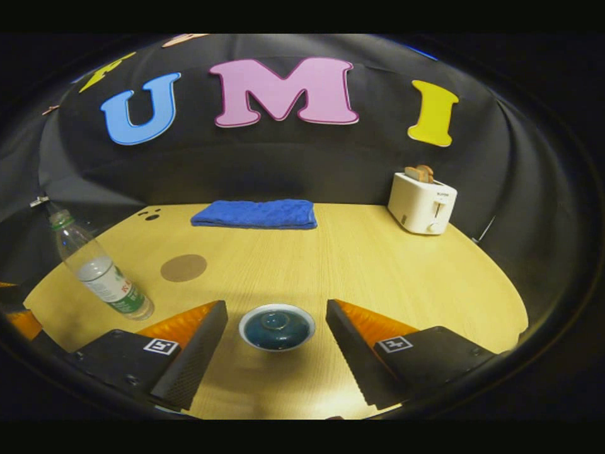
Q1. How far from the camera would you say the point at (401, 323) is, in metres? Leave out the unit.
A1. 0.095

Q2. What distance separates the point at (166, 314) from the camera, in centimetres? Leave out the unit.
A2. 20.2

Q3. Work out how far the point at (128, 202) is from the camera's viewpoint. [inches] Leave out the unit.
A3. 21.1

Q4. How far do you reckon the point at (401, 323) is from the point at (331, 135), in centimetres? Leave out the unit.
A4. 50.4

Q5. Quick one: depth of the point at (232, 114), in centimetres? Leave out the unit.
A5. 38.2

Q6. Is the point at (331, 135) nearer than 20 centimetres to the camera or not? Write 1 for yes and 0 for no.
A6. 0

